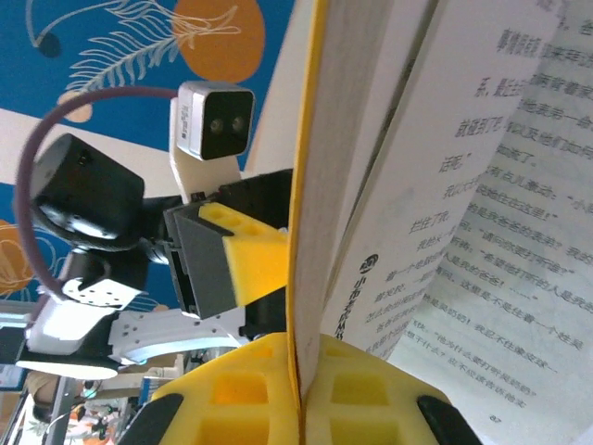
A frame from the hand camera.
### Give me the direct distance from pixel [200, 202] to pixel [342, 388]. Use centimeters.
16.8 cm

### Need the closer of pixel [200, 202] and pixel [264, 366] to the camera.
pixel [264, 366]

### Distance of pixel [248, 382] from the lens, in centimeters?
7.3 cm

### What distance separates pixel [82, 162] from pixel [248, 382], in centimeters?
21.3 cm

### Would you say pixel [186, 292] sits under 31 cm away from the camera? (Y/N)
Y

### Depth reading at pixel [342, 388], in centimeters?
7.2 cm

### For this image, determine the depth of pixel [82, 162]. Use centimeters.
22.9 cm

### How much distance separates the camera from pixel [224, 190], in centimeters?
23.3 cm

